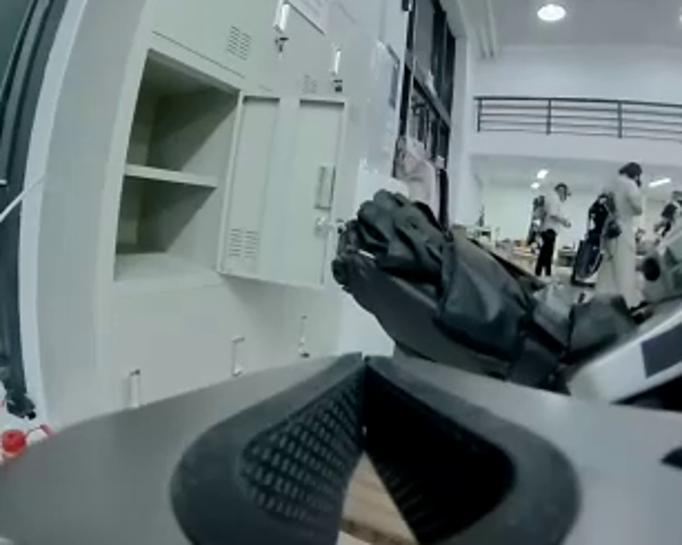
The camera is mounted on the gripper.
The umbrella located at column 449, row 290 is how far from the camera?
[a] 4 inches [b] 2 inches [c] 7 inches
[c] 7 inches
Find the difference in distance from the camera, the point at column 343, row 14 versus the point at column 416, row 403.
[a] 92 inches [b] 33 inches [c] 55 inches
[b] 33 inches
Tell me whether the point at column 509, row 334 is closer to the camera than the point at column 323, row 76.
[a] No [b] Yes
[b] Yes
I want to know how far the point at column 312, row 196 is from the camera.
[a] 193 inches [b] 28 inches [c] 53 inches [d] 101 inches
[b] 28 inches
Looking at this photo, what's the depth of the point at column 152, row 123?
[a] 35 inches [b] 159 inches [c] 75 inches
[a] 35 inches
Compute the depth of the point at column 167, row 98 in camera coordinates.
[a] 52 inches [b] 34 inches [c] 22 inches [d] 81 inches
[b] 34 inches
